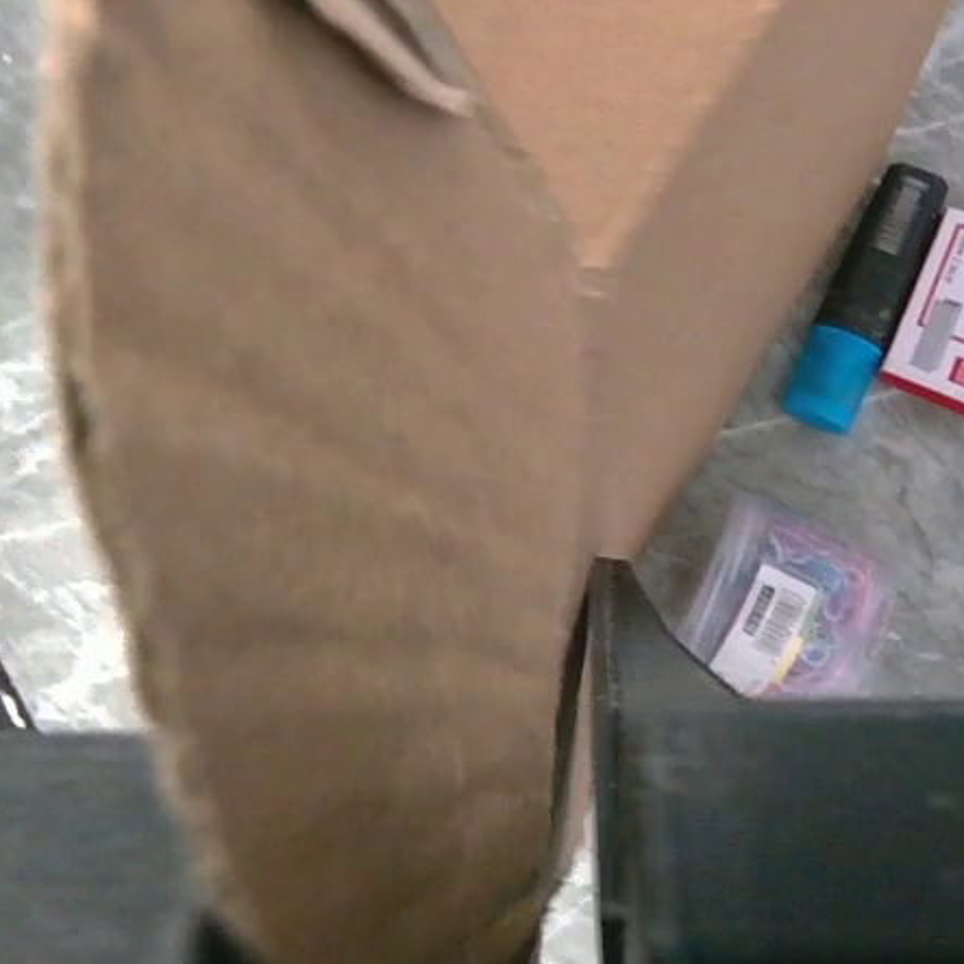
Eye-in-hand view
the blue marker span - 0.105 metres
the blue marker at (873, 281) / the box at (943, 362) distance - 0.038 metres
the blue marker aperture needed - 0.027 metres
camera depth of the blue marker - 0.336 metres
